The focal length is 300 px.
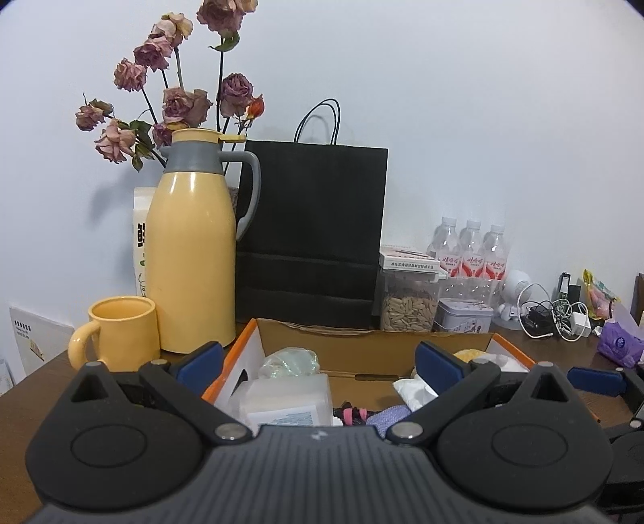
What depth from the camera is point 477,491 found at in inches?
1.45

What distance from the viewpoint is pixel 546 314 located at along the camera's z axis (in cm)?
56.7

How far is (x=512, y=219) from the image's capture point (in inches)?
23.81

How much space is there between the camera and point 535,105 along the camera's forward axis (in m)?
0.546

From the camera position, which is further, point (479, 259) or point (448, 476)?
point (479, 259)

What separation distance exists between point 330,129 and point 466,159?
12.11 inches

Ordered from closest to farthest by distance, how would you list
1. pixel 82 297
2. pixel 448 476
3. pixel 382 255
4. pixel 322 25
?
1. pixel 448 476
2. pixel 382 255
3. pixel 322 25
4. pixel 82 297

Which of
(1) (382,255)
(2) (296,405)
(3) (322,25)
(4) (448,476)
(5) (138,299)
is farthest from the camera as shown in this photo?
(3) (322,25)

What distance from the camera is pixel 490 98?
55.0 cm

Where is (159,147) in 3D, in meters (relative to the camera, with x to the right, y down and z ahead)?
(-0.262, -0.198, 0.412)

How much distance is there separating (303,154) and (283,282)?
223 millimetres

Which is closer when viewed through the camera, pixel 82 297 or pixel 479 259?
pixel 479 259

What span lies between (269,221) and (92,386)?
1.487 feet

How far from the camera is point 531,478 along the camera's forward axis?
1.40 inches

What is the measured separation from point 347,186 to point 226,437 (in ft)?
1.549

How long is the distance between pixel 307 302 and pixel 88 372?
451 mm

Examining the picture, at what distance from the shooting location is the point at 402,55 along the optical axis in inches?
21.13

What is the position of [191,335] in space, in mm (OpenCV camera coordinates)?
(-174, 91, 375)

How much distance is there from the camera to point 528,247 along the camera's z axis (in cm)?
61.7

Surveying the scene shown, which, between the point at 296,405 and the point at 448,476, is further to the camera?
the point at 296,405

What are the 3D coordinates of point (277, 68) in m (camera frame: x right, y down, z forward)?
(-0.094, -0.437, 0.547)

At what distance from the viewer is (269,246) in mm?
513

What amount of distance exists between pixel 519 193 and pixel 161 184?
2.431 feet
